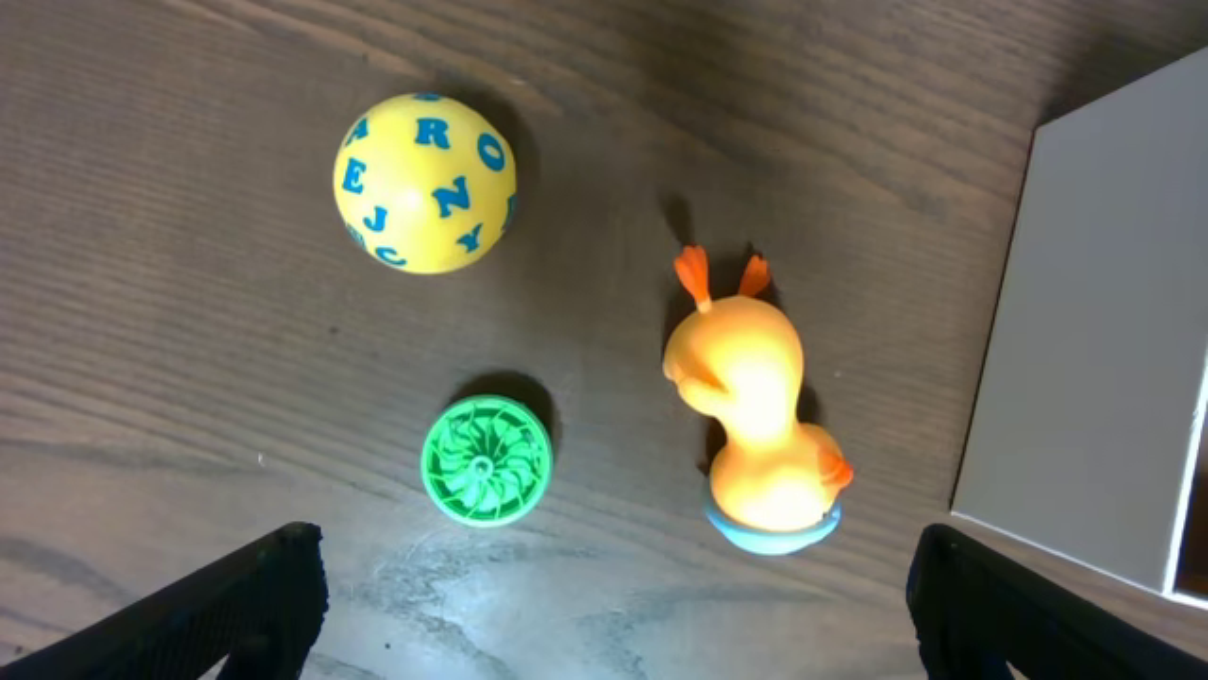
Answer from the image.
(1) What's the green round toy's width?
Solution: Something like 5.1 centimetres.
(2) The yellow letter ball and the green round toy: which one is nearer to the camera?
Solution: The yellow letter ball sits closer.
